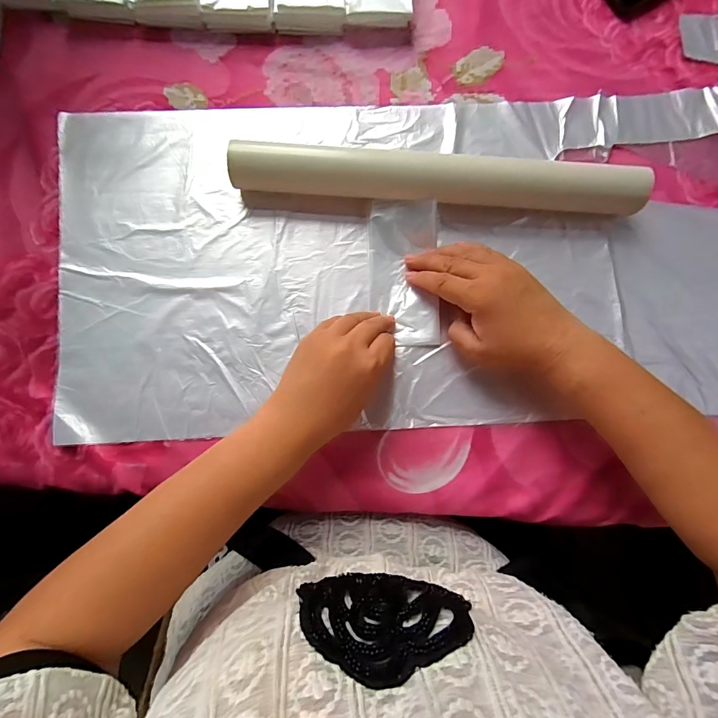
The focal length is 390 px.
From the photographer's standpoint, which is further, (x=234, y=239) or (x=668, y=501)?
(x=234, y=239)

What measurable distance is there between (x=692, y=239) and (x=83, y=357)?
21.75 inches

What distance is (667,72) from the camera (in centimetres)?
37.5

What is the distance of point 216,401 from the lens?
337 millimetres

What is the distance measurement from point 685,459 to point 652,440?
20 millimetres

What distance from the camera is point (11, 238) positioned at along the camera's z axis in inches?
13.38

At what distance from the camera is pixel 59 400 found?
0.334m

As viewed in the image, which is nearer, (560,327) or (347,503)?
(560,327)

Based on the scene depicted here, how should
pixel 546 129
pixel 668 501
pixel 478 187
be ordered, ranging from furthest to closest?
pixel 546 129
pixel 478 187
pixel 668 501

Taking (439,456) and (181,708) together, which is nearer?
(181,708)

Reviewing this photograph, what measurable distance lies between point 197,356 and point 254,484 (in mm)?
136

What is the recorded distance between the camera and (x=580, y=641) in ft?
0.758

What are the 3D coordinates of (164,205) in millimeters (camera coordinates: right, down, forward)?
(-177, -140, 353)

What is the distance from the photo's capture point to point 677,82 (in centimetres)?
37.4

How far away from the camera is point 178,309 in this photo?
1.128 ft

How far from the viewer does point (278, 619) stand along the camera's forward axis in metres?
0.214

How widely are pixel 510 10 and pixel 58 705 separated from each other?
621mm

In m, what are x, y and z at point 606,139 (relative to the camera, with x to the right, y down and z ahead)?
(0.234, -0.208, 0.367)

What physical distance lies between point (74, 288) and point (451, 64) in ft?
1.342

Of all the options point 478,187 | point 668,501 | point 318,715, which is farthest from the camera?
point 478,187

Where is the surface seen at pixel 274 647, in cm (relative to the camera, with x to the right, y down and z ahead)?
(-4.3, 14.7, 19.8)

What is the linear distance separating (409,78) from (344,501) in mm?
399

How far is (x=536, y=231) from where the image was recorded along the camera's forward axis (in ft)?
1.175
